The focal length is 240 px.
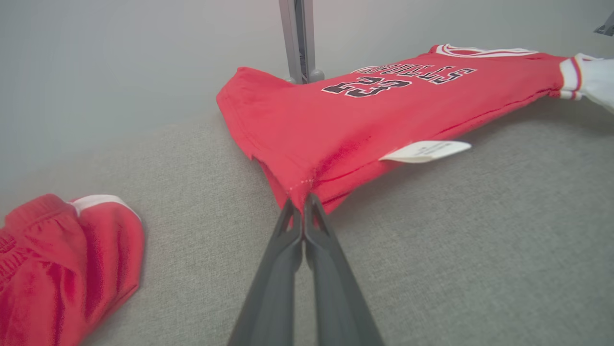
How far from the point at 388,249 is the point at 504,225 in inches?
3.46

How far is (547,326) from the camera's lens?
0.424ft

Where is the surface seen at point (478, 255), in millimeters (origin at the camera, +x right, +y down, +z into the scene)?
(116, 59, 157)

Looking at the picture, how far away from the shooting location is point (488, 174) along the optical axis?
19.5 cm

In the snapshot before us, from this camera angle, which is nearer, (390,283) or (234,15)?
(390,283)

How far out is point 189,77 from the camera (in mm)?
513

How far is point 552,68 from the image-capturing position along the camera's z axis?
223 mm

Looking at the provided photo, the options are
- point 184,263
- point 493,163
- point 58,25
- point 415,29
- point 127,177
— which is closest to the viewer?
point 184,263

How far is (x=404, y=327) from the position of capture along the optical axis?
0.445 feet

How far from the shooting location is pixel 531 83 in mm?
215

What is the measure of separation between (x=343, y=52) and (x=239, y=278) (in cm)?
56.7

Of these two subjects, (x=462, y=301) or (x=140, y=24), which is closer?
(x=462, y=301)

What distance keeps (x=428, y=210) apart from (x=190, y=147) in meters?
0.24

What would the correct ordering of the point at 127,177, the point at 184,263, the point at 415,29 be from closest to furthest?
the point at 184,263 → the point at 127,177 → the point at 415,29

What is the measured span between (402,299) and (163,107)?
23.52 inches

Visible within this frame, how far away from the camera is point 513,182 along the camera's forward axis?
18.8 centimetres

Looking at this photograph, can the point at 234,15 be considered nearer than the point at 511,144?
No

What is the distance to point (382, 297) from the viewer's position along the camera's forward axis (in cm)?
14.6

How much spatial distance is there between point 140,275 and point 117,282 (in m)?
0.01

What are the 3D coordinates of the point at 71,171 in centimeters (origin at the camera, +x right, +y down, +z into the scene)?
(-27.8, 0.5, 27.2)

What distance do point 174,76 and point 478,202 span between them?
1.865 feet

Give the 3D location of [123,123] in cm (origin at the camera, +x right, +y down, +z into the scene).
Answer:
(-42.3, -10.2, 54.1)

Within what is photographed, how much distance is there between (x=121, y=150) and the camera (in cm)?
28.6
